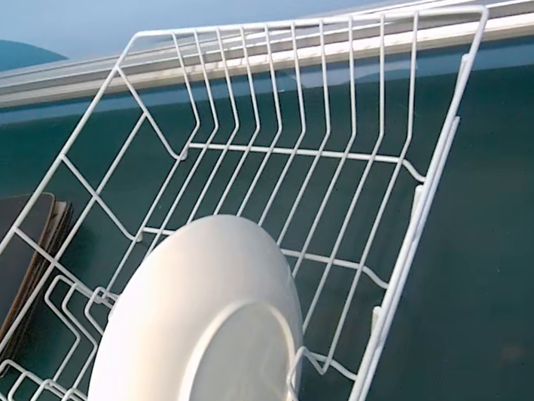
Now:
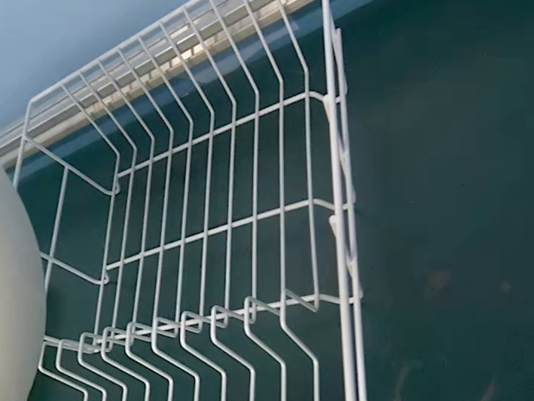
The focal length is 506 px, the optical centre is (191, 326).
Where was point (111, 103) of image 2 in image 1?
[212, 71]
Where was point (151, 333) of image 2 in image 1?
hidden
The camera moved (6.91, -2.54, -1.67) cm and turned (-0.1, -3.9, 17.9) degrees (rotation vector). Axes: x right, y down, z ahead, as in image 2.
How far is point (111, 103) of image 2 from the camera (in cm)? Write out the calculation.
In image 1: (212, 71)
Lens distortion: small, but non-square pixels can throw off triangulation
Estimated depth ~ 55.2 cm
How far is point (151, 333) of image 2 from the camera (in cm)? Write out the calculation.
In image 1: hidden, so can't triangulate
Estimated depth ~ 47.3 cm
